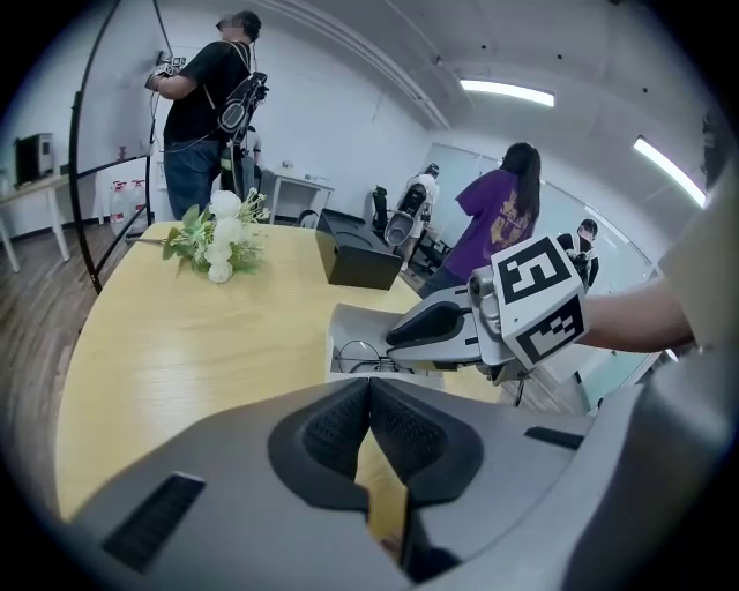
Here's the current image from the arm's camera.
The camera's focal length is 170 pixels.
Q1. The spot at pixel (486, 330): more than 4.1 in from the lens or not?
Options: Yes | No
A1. Yes

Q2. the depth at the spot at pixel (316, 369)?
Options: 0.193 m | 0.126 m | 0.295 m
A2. 0.193 m

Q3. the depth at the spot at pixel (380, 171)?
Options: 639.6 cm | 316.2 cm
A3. 316.2 cm

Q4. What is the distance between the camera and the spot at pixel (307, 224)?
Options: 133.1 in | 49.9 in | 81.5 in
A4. 81.5 in

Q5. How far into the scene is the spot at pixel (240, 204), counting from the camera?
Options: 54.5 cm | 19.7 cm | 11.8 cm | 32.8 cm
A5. 19.7 cm

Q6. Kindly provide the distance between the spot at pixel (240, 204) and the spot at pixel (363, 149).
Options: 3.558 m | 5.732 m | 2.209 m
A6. 3.558 m

